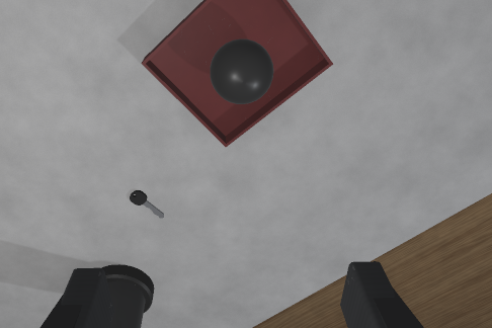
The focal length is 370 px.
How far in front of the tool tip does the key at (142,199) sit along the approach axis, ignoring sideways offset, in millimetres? About 266 millimetres.
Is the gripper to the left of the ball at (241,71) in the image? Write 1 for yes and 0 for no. 1
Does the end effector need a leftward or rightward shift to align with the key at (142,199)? Left.
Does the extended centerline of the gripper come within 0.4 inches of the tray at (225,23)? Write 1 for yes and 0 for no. 0
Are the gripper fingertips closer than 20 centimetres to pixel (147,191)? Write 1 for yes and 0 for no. 0
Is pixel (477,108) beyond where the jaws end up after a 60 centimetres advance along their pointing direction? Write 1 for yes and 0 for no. 0
